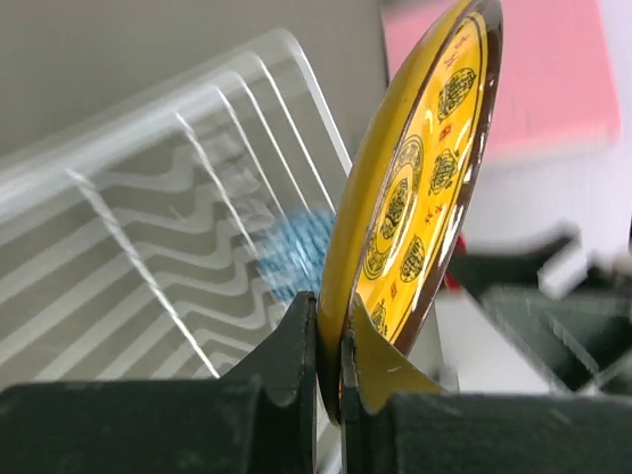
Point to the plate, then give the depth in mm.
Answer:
(423, 163), 186 mm

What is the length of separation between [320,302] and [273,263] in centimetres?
34.0

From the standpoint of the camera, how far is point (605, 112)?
0.60m

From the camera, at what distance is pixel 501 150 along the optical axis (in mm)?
667

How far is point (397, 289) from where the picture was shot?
0.678ft

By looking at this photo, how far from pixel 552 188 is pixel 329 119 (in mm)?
382

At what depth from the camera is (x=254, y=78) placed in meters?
0.51

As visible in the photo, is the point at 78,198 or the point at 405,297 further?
the point at 78,198

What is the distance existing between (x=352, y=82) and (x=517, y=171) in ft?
1.02

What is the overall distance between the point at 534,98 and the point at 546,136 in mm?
60

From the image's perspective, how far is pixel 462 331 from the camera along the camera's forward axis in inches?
32.12

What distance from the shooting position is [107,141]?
36.4 centimetres

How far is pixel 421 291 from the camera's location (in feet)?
0.73

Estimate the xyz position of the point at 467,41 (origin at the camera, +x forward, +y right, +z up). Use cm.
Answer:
(15.8, 5.4, 7.0)

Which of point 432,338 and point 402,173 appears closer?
point 402,173

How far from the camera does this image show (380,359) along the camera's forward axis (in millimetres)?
88

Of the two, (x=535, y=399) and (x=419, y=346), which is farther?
(x=419, y=346)

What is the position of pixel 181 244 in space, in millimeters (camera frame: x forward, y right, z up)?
(407, -122, -7)
